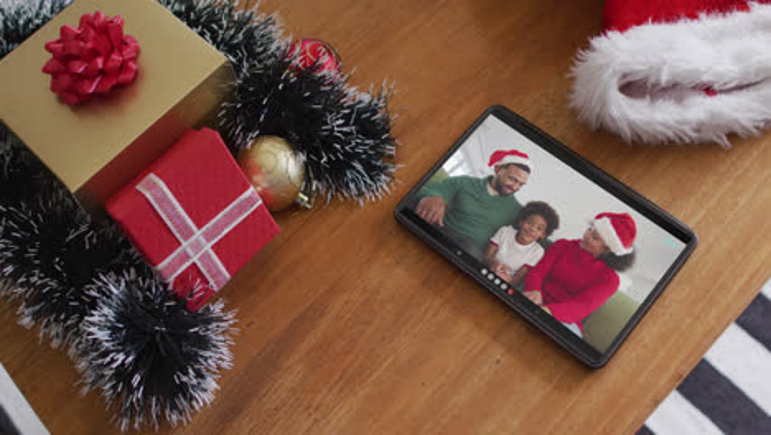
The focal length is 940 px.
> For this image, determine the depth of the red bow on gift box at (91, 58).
79.5cm
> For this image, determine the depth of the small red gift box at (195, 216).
82.1cm
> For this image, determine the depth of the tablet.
87.7cm
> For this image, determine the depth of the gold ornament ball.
85.4cm
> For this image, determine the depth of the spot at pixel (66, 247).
83.0cm
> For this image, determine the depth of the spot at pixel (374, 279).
87.6cm
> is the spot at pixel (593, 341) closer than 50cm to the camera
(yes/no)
no
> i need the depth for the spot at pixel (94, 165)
78.8cm
